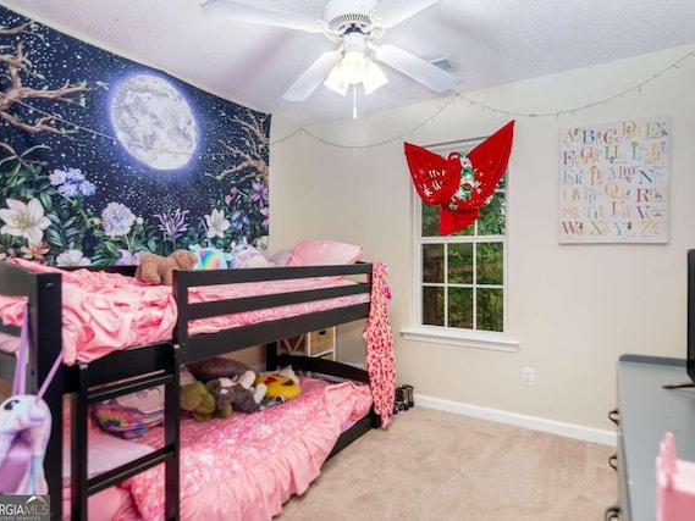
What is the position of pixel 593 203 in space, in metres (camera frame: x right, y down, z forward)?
(1.57, -0.37, 2.53)

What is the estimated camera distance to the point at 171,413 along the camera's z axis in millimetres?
1572

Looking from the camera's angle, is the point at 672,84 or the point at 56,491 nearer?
the point at 56,491

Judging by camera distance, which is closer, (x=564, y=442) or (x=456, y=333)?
(x=564, y=442)

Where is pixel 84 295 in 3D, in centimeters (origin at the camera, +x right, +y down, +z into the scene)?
(-87, 12, 138)

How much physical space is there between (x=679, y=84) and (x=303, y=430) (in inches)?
115

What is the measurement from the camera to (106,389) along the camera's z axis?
1.38m

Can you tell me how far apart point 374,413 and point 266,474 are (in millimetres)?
1057

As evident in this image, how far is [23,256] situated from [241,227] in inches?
57.6

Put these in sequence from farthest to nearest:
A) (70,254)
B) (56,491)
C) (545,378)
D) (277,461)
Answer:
1. (545,378)
2. (70,254)
3. (277,461)
4. (56,491)

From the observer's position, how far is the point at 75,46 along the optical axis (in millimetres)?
2296

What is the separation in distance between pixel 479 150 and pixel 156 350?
2.43 meters

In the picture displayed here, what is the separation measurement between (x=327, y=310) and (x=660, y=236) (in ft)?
6.69

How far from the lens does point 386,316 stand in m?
2.93

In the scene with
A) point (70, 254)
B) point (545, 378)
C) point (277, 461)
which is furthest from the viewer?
point (545, 378)

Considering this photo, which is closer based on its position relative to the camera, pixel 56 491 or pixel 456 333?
pixel 56 491

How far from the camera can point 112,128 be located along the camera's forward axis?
97.8 inches

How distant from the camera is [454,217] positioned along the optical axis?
121 inches

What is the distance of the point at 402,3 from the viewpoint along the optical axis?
1596 mm

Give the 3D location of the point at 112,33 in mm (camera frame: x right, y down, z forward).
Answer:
(-1307, -1269, 2312)

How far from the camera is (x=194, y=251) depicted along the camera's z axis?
2.67 meters

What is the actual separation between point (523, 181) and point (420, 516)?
2163 millimetres

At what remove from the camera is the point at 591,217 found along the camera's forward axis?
8.32 ft
